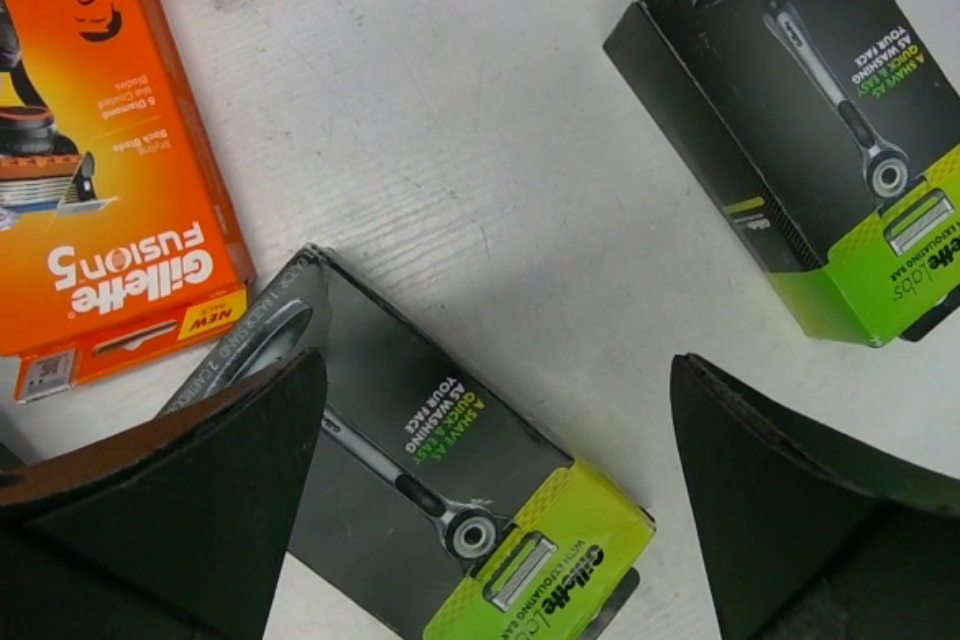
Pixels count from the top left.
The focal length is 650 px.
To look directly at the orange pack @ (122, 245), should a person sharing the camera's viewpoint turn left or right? Left
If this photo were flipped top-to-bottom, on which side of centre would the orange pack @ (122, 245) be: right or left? Left
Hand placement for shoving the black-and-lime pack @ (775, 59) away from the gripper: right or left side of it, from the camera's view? Left
